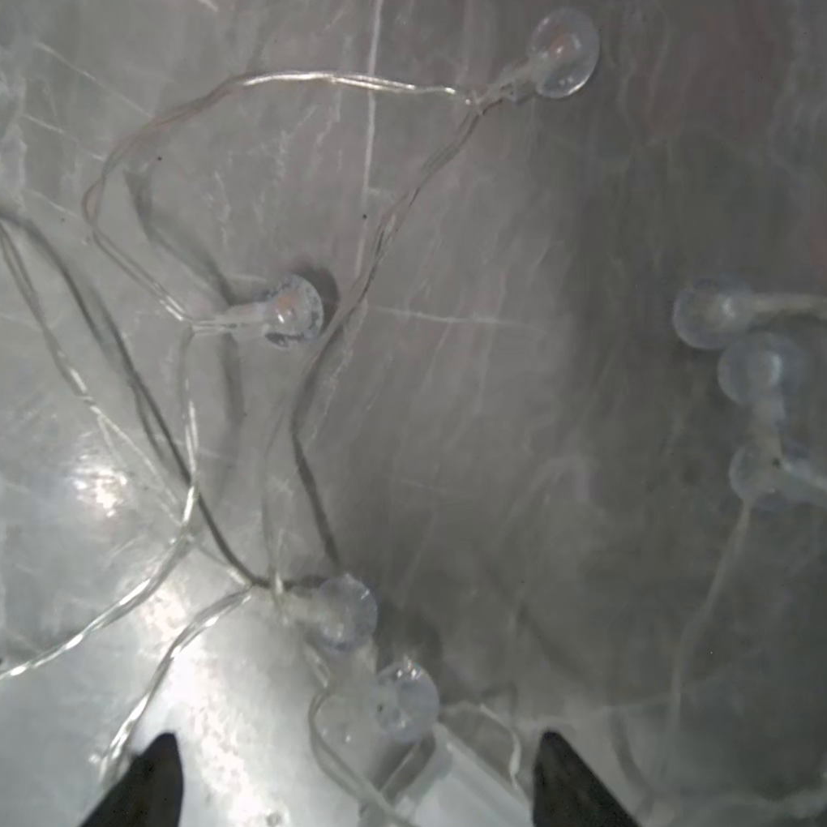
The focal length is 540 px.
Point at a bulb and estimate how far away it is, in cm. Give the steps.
Pixel: (400, 697)
Endpoints: (384, 668), (423, 737)
Apparent size = √((423 − 384)² + (737 − 668)²) = 79 px
True size ≈ 1.9 cm
Depth = focal length × true size ÷ apparent size = 540 × 1.9 ÷ 79 = 13.0 cm
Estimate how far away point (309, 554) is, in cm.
13.8
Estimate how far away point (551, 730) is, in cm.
13.8
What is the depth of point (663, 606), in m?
0.14
